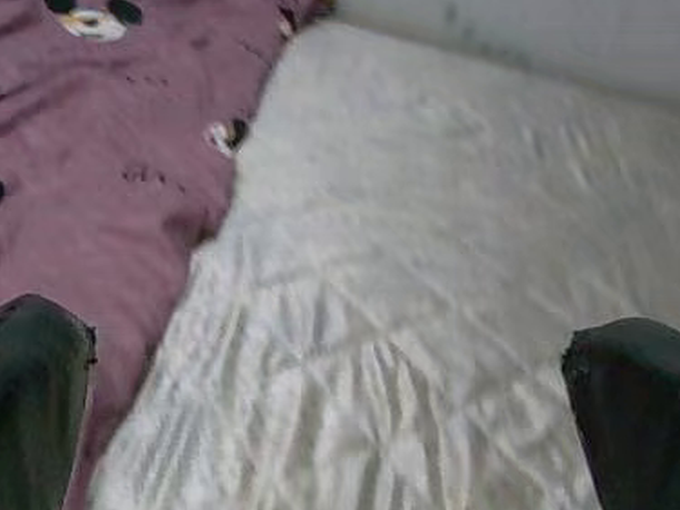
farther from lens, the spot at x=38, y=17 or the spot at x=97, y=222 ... the spot at x=38, y=17
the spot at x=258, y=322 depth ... 25.5 inches
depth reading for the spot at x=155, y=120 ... 33.2 inches
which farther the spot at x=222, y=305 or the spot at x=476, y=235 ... the spot at x=476, y=235
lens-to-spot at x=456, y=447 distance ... 23.1 inches
